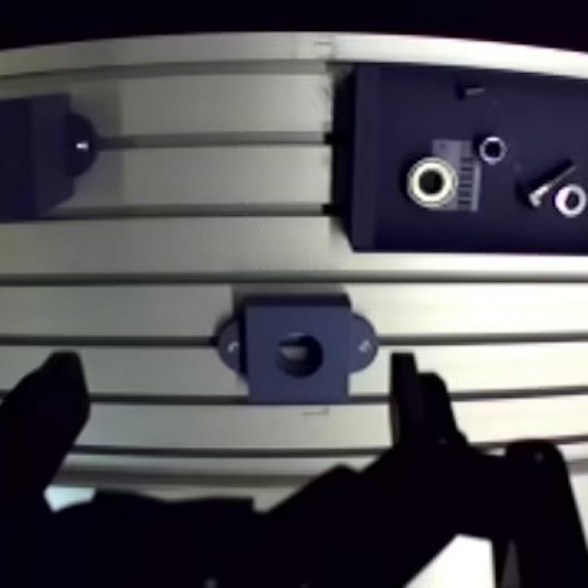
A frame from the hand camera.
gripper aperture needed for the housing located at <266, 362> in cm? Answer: ~8.1 cm
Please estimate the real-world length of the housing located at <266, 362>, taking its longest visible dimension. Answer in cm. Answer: ~12.1 cm
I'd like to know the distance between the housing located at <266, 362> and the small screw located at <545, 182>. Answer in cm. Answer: ~23.9 cm
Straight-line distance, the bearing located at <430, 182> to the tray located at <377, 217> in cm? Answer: ~4.4 cm
